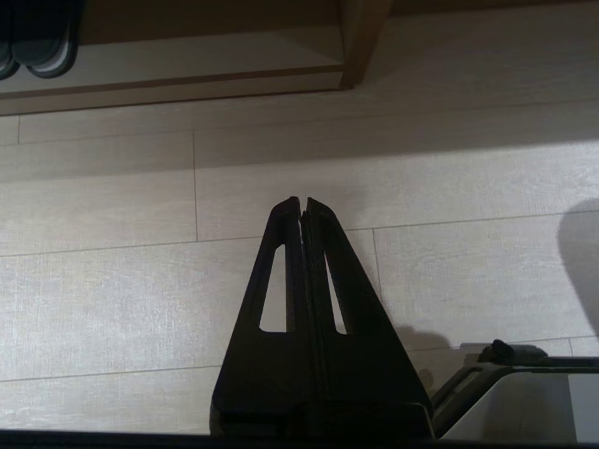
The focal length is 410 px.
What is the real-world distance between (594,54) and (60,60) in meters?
0.907

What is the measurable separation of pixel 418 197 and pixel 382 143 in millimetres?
110

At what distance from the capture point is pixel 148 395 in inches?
23.59

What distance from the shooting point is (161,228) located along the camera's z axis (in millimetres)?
655

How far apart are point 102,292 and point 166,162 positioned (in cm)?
24.0

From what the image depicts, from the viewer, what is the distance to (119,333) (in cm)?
61.5

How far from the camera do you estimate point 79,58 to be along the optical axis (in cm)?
62.6

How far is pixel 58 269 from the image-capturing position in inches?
24.81

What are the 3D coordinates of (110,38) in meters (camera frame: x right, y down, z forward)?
(-0.308, -0.303, 0.636)

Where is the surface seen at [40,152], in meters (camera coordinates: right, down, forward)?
(-0.451, -0.126, 0.668)

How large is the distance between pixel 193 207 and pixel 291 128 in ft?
0.704

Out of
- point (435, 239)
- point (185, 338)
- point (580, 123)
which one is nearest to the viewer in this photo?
point (185, 338)

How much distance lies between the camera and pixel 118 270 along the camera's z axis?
63.6 centimetres

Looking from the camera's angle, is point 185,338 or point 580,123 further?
point 580,123

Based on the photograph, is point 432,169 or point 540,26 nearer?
point 432,169

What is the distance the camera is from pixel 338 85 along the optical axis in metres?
0.706

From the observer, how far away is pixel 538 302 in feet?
2.195

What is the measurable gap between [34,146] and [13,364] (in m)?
0.365

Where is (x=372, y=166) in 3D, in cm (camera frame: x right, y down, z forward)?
(12.1, -9.8, 69.8)

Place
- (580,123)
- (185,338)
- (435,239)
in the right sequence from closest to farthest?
(185,338) < (435,239) < (580,123)

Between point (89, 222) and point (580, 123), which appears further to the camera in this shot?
point (580, 123)

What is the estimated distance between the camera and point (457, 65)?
742 mm

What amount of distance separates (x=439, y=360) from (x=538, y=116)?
45.0 centimetres
